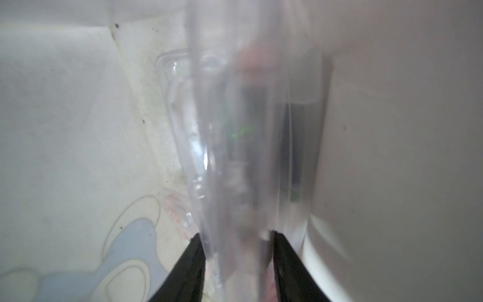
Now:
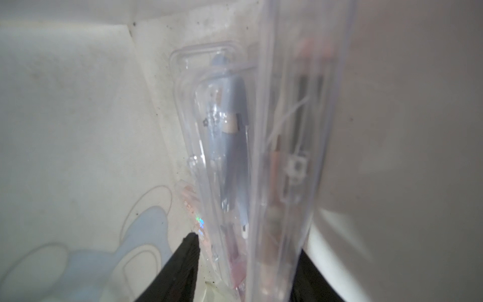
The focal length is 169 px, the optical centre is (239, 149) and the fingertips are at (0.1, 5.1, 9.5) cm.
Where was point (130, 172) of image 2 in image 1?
[111, 183]
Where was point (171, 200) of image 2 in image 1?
[160, 211]
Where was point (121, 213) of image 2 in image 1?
[103, 228]
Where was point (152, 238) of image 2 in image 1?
[138, 252]
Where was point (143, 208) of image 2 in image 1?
[128, 220]
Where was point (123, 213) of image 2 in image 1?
[106, 228]
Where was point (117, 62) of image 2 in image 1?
[96, 66]
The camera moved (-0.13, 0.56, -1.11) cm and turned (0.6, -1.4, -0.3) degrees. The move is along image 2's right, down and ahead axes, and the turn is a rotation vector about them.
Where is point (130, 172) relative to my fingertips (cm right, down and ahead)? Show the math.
In image 1: (111, 183)
Lens distortion: small
With the camera's turn undone = (111, 183) rotated by (-0.6, 1.4, 0.3) degrees = (117, 184)
Shift in x = 117 − 130 = -13 px
Pixels from centre = 117 − 239 = -122 px
Depth = (focal length × move right − pixels from centre × move ahead) / shift = (169 × (-0.13) − (-122) × (-1.11)) / (-13) = (-21.97 − 135.42) / (-13) = -157.39 / (-13) = 12.1 cm
Right of the camera = (x − centre x) × depth / focal length = (130 − 239) × 12.1 / 169 = -7.8 cm
Down from the camera = (y − centre y) × depth / focal length = (172 − 149) × 12.1 / 169 = 1.6 cm
From the fingertips = (right, down, depth) − fingertips = (-7.8, 1.6, 12.1) − (0.1, 5.1, 9.5) = (-7.9, -3.5, 2.6) cm
Between the fingers? no
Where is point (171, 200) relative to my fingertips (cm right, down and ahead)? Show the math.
In image 1: (160, 211)
Lens distortion: small, but non-square pixels can throw off triangulation
Depth by eye ≈ 14.9 cm
Right of the camera ≈ -6.0 cm
Down from the camera ≈ 4.3 cm
From the fingertips = (right, down, depth) − fingertips = (-6.0, 4.3, 14.9) − (0.1, 5.1, 9.5) = (-6.1, -0.8, 5.4) cm
Between the fingers? no
